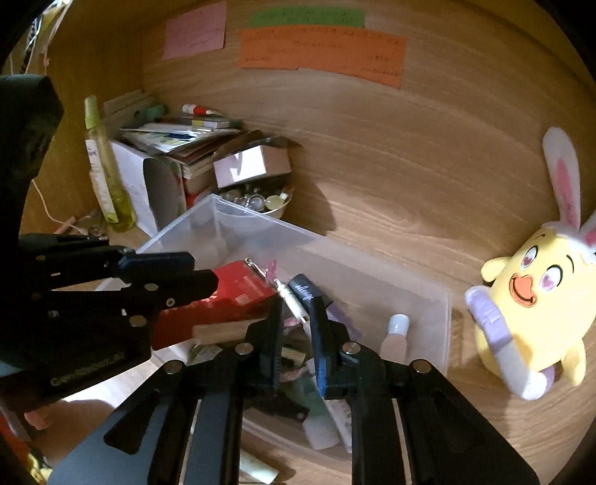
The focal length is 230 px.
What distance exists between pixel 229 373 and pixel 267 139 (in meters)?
0.243

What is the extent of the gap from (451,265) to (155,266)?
34.4 cm

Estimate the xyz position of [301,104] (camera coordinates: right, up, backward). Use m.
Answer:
(0.010, 0.176, -0.245)

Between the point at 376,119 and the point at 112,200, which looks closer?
the point at 376,119

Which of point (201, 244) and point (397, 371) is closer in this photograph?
point (397, 371)

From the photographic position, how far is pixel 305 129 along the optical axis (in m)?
0.263

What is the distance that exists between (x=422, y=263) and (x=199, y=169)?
325 millimetres

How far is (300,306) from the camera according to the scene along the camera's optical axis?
0.202m

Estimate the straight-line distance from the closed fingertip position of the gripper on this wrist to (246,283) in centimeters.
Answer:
9.0

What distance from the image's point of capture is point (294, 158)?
0.971 ft

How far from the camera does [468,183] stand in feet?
0.666

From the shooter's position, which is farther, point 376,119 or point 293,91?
point 293,91

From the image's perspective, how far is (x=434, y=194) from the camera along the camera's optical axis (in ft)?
0.768

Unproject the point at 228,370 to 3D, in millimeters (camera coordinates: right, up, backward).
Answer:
(-22, -41, -67)

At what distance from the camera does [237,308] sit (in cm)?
18.5

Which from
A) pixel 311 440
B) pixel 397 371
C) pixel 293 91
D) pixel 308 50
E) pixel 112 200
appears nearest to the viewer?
pixel 397 371

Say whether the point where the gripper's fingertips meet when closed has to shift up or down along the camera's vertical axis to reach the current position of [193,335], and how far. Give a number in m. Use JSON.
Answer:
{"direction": "down", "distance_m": 0.029}

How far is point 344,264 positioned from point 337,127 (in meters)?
0.163

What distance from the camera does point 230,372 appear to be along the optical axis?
0.066 m

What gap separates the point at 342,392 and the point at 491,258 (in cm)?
30.7

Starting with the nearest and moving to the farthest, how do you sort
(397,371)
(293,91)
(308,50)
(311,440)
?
(397,371), (311,440), (308,50), (293,91)

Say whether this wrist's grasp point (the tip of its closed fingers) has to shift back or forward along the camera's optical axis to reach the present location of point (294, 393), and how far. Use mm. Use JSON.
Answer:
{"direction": "forward", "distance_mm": 26}

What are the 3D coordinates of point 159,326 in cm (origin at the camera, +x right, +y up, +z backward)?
(-9.8, -5.7, -14.1)

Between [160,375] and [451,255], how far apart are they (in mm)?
335

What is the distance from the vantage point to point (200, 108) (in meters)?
0.289

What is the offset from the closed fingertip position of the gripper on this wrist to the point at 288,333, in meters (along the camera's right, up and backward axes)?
(-0.006, -0.037, -0.061)

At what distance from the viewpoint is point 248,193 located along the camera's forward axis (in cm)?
27.5
